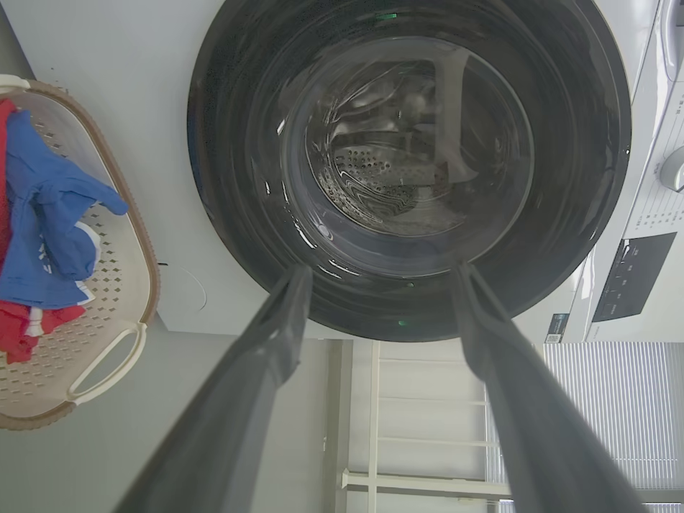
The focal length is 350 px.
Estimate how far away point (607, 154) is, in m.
0.367
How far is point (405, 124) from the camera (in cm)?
44.7
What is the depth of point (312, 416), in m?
1.569
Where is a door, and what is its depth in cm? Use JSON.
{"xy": [585, 144], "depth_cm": 37.1}
